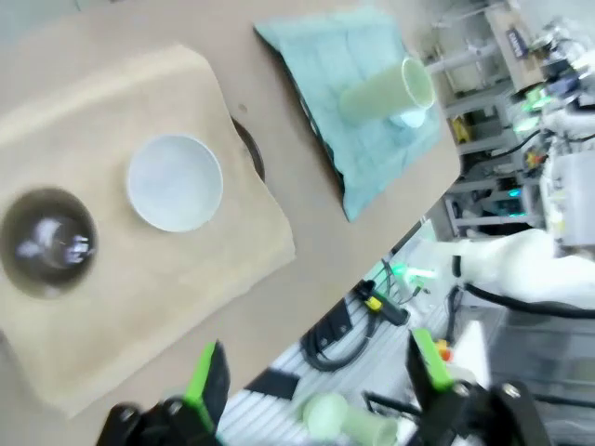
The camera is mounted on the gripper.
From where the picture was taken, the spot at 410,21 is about 249.9 centimeters away.
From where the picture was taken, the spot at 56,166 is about 30.7 centimeters away.
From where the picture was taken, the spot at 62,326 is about 30.8 centimeters away.
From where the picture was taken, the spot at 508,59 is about 153.3 centimeters away.
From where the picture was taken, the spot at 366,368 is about 84.4 centimeters away.
